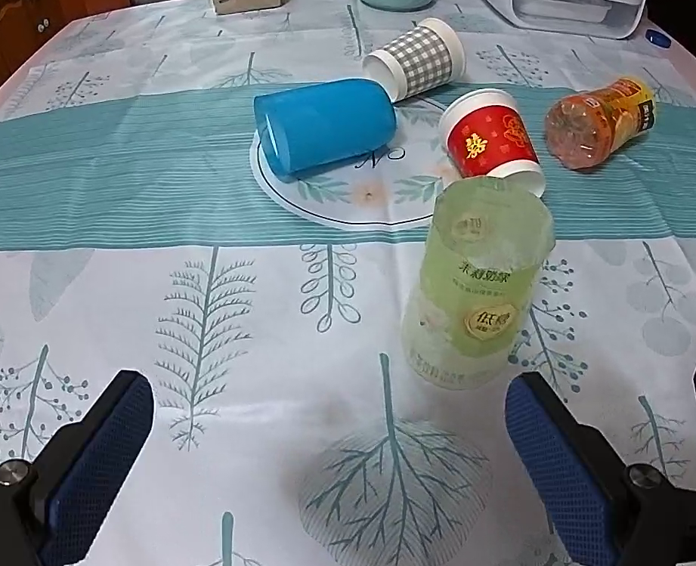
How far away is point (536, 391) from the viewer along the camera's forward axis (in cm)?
10.3

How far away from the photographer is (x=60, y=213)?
344 mm

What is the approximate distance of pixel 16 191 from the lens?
1.192 feet

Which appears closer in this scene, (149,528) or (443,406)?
(149,528)

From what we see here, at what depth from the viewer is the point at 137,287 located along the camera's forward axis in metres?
0.299

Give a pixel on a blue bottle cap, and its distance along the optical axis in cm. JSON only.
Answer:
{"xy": [657, 38], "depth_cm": 57.9}

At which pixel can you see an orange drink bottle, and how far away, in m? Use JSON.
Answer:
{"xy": [599, 122], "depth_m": 0.327}

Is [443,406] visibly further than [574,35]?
No

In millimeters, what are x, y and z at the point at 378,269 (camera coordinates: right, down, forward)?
(21, -9, 308)

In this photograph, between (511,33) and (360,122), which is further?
(511,33)

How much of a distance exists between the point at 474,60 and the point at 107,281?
45.9cm

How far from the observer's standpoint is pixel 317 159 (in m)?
0.342

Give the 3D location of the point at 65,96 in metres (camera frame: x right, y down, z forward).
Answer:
(-0.352, -0.229, 0.470)

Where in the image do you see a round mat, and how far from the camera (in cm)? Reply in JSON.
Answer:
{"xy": [365, 192], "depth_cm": 35.2}

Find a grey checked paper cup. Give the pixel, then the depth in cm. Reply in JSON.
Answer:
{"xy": [418, 57], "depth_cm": 39.2}

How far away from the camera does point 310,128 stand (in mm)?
326

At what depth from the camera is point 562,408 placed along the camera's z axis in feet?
0.311

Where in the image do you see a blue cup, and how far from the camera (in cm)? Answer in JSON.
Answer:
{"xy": [325, 125], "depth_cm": 33.0}

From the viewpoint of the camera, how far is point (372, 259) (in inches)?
12.33

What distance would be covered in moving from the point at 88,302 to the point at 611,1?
30.00 inches

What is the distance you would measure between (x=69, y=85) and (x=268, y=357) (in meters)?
0.484

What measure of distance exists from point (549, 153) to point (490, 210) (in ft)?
0.795

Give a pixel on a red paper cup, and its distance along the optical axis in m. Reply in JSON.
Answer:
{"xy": [491, 144], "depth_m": 0.306}
